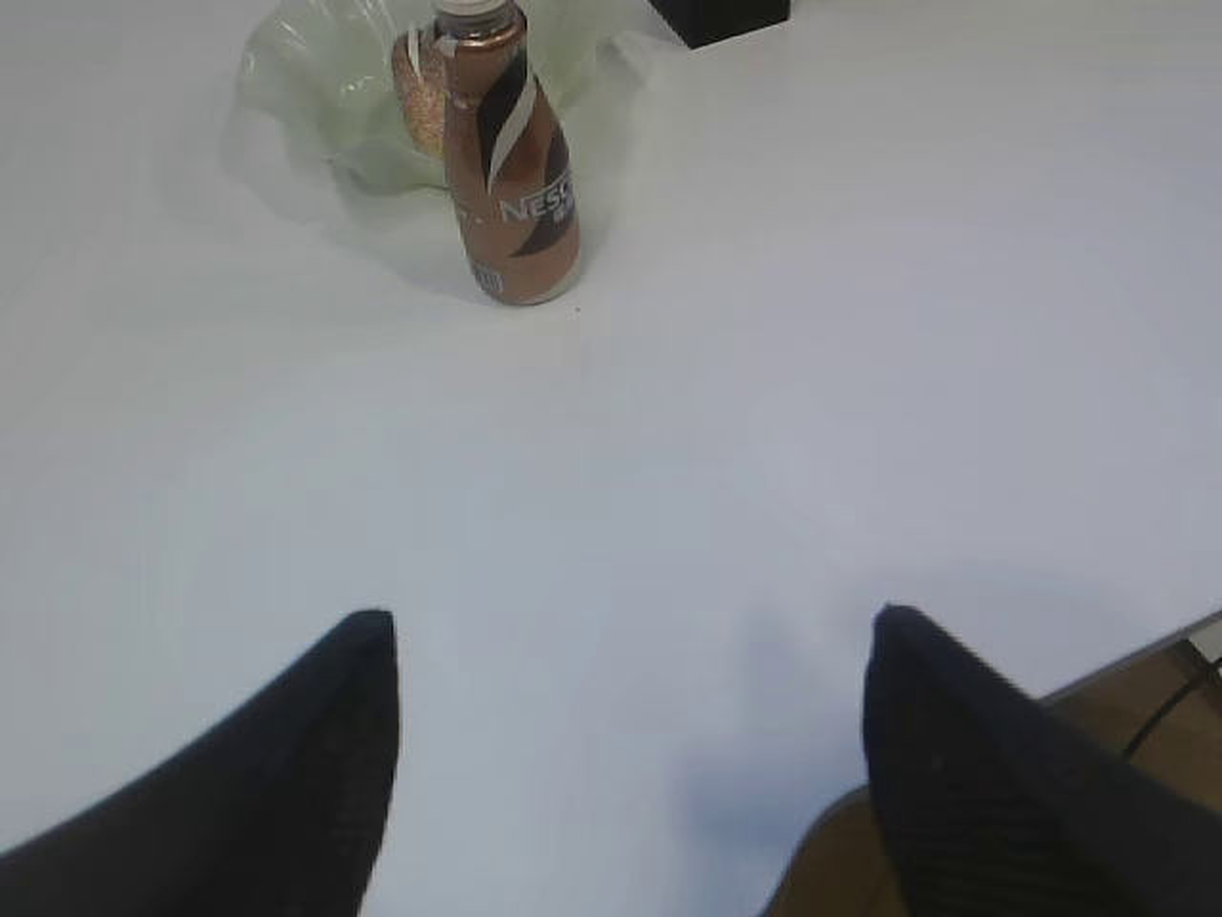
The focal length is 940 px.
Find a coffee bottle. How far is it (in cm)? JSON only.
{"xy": [506, 151], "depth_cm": 40.2}
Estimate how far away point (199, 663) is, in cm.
36.5
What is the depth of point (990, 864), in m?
0.09
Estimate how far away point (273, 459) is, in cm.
42.4
